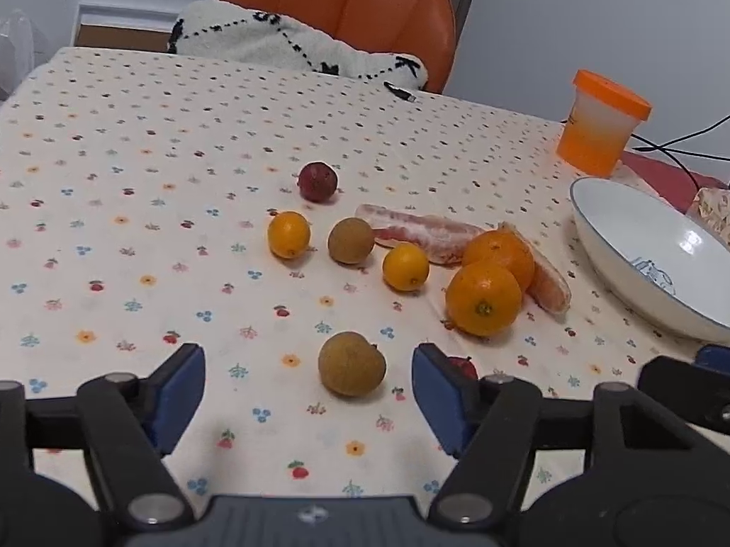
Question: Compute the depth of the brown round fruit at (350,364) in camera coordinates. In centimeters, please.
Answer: 20.6 cm

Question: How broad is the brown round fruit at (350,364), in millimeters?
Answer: 28 mm

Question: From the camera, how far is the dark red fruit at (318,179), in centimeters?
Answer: 33.4 cm

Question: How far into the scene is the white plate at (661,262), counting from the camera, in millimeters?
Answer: 391 mm

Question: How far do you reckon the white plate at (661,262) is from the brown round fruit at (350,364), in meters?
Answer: 0.345 m

